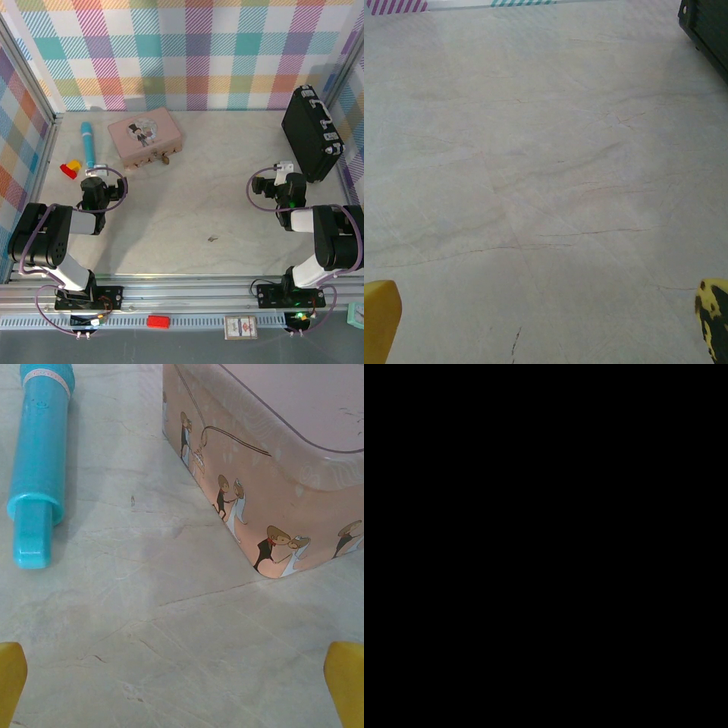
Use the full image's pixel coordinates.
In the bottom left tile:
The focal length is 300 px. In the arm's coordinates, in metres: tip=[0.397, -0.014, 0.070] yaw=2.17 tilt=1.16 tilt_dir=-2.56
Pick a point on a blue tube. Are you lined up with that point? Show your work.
Blue tube: pixel (39, 462)
Where the gripper would land, going straight down: (169, 700)
Offset right in the picture ≈ -0.082 m
Offset up in the picture ≈ 0.125 m
Picture right, in the arm's axes = (cos(yaw), sin(yaw)) = (cos(2.17), sin(2.17)) = (-0.564, 0.826)
Picture up, in the arm's axes = (-sin(yaw), cos(yaw)) = (-0.826, -0.564)
Move = offset right × picture right + offset up × picture up = -0.082 × (-0.564, 0.826) + 0.125 × (-0.826, -0.564) = (-0.057, -0.138) m
New position = tip + move = (0.397, -0.014) + (-0.057, -0.138) = (0.340, -0.152) m
Distance to move = √((-0.057)² + (-0.138)²) = 0.149 m
Lined up (within 0.02 m)? 0.149 ≥ 0.02, so no
